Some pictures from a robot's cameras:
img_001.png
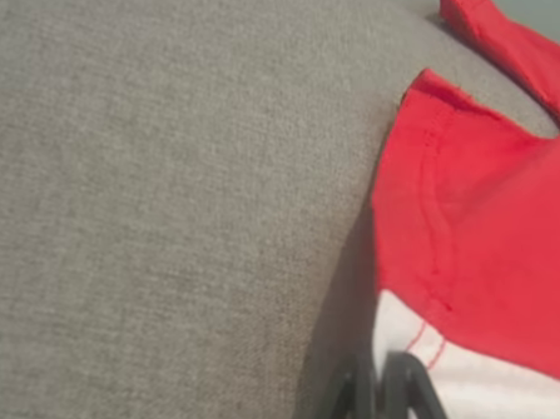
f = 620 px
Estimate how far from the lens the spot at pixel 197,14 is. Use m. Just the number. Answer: 0.215
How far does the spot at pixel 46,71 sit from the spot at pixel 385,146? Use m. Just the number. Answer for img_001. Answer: 0.093
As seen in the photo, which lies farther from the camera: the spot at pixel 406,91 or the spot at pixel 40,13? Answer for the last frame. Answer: spot at pixel 406,91
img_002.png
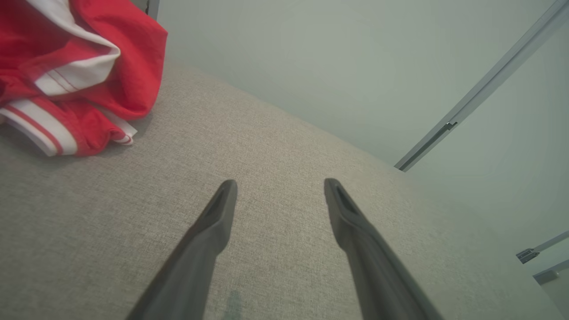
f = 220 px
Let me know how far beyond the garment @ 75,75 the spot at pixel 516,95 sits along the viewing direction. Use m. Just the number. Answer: 0.513
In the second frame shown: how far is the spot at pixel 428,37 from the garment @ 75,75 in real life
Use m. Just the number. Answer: 0.743
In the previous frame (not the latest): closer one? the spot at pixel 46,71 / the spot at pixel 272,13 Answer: spot at pixel 46,71
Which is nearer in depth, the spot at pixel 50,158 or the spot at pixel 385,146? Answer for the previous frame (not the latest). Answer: spot at pixel 50,158
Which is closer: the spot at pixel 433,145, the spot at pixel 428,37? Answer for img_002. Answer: spot at pixel 428,37
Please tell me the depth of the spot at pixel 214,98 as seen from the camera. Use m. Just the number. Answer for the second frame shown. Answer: 0.345
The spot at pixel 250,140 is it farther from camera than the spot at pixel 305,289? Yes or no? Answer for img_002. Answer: Yes.
